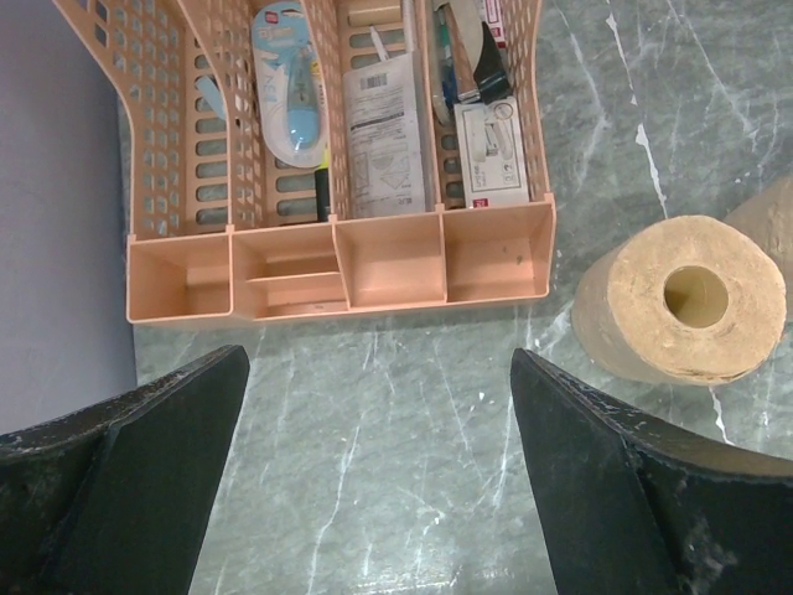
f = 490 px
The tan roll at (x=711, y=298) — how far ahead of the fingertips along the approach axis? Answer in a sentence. Moving straight along its axis, the tool tip reaches the level of the tan roll at (x=711, y=298) after 14 centimetres.
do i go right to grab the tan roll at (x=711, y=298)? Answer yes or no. yes
